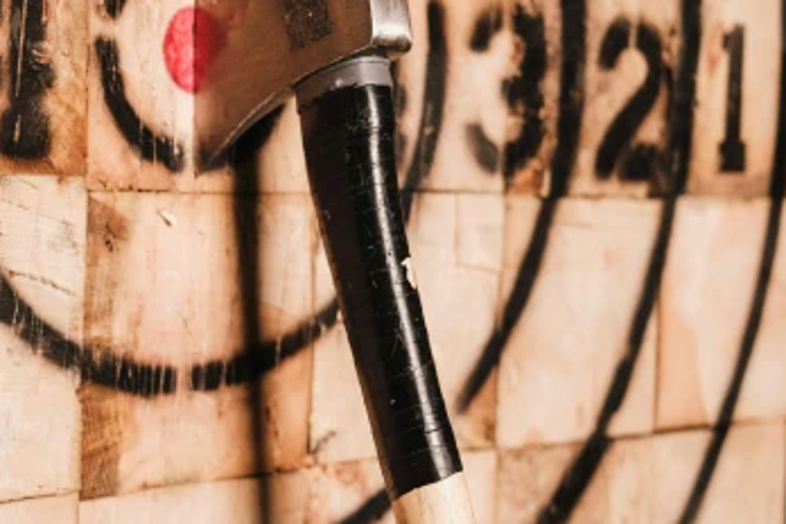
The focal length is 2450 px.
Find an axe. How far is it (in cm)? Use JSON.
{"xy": [378, 294], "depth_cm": 108.4}
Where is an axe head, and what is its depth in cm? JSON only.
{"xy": [297, 25], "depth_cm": 109.8}
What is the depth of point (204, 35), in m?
1.158
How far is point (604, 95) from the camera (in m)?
1.353
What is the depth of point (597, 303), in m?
1.360
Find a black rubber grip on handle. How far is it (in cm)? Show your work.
Position in the image: (376, 276)
Endpoints: (330, 73), (421, 484)
Span in pixels = √((421 - 330)² + (484 - 73)²) = 421 px
Physical span ≈ 18.7 cm
Distance = focal length × physical span / span in pixels = 2450 × 18.7 / 421 = 108.8 cm
